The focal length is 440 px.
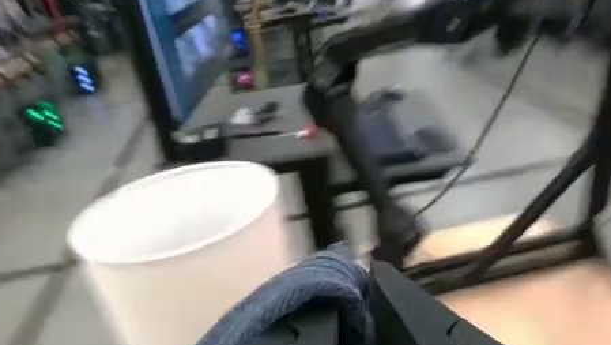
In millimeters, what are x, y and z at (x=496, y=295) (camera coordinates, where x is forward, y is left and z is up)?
(764, -338, -217)

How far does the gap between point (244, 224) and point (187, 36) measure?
100.0 centimetres

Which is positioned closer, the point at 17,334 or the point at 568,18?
the point at 568,18

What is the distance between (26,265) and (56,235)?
318 millimetres

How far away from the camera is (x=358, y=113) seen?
2.332ft

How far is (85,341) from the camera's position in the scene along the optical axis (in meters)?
2.037

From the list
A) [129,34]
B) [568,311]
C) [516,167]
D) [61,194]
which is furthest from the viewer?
[61,194]

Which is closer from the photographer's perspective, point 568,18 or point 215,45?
point 568,18

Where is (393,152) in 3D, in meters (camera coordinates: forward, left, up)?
(1.162, -0.232, 0.052)

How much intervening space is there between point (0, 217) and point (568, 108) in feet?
14.863

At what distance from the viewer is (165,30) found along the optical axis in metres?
1.029

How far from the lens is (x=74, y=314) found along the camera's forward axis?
7.317 ft

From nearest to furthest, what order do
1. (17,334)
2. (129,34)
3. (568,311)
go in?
(568,311) < (129,34) < (17,334)

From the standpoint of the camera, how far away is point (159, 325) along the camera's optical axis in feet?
1.032

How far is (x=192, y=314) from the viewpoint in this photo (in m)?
0.312

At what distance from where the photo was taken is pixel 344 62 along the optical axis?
642mm

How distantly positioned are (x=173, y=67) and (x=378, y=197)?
613 mm

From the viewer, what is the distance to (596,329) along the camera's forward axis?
26.00 inches

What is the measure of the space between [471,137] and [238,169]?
3.185 m

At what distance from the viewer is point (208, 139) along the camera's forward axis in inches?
44.90

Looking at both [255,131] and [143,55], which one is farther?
[255,131]

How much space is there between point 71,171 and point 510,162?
143.23 inches

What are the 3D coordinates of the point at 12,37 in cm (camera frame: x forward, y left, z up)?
(434.1, 283.5, 130.2)
